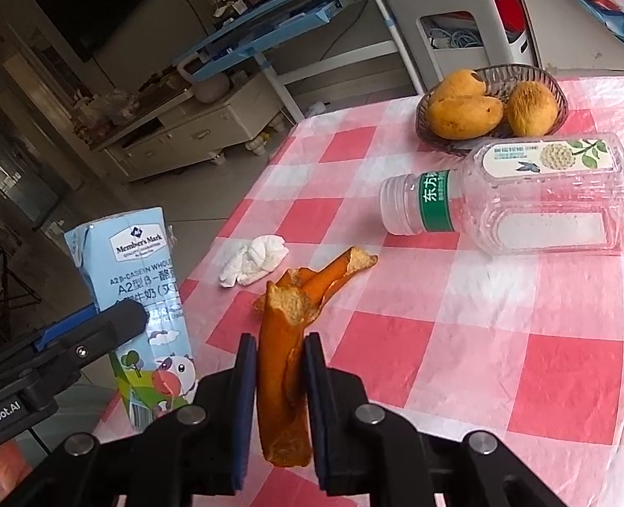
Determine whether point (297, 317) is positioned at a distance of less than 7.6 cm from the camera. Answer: no
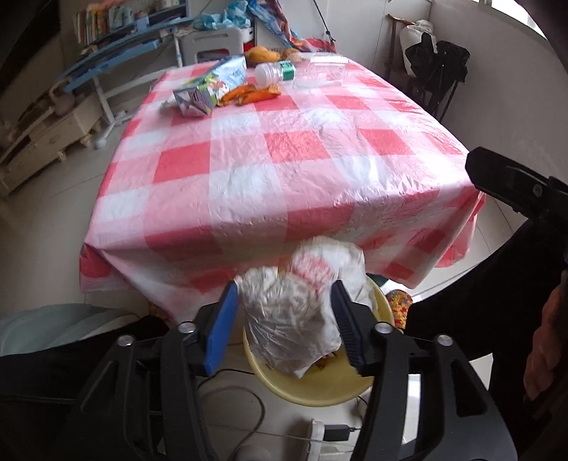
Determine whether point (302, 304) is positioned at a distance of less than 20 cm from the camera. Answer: yes
